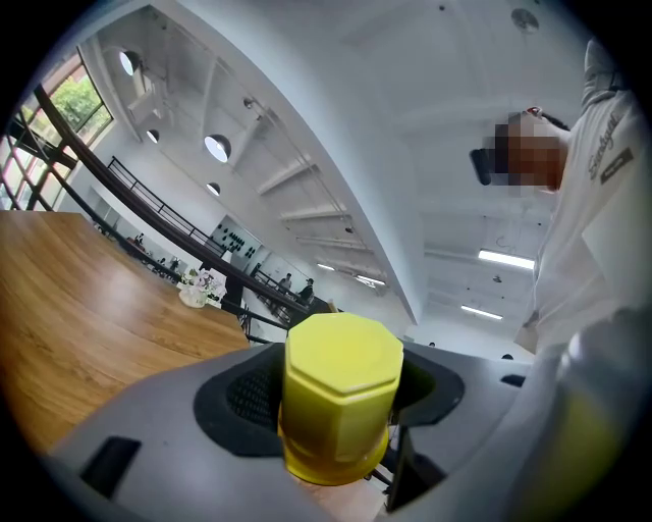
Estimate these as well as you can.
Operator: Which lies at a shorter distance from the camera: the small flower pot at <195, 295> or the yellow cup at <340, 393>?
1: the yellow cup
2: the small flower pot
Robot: 1
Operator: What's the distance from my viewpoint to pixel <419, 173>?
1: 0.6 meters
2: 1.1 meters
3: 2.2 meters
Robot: 3
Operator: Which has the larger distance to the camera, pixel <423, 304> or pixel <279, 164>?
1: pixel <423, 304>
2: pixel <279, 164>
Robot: 1
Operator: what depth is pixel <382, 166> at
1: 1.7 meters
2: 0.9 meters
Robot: 1
